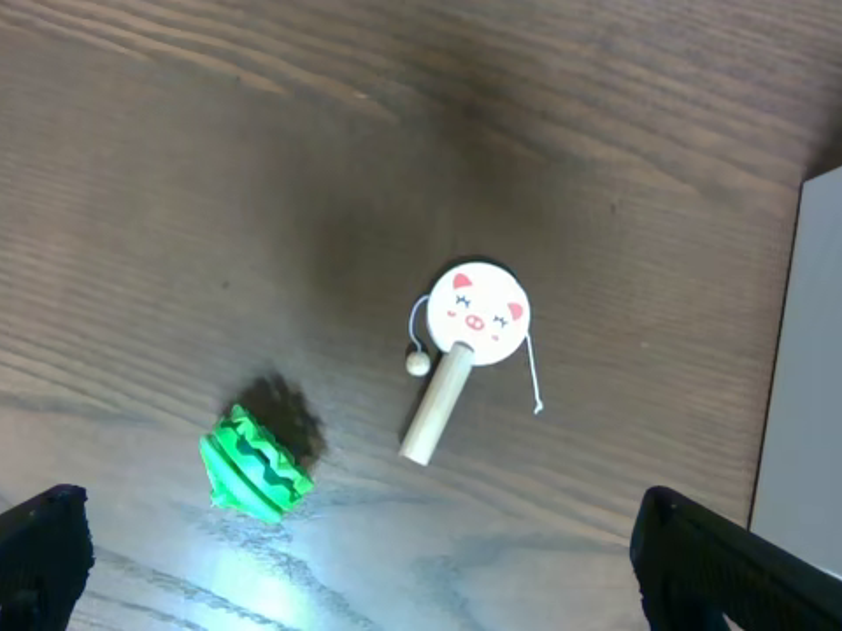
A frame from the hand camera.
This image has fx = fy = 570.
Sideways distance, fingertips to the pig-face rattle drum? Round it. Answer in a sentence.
The sideways correction needed to align the end effector with the pig-face rattle drum is 6 cm right.
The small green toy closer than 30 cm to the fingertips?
Yes
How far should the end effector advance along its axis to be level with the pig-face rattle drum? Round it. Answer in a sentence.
For the fingertips to be even with the pig-face rattle drum, the arm must advance 18 cm.
